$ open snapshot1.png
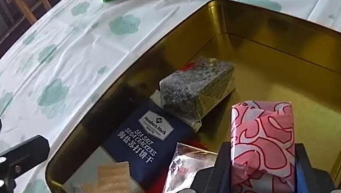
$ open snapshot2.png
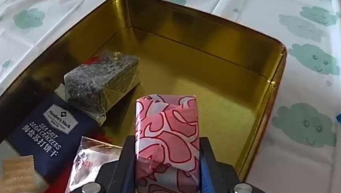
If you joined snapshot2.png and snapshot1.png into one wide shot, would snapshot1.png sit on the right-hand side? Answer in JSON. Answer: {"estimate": "no"}
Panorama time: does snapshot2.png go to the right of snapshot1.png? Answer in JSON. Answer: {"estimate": "yes"}
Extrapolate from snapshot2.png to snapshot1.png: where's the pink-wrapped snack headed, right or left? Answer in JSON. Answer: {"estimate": "right"}
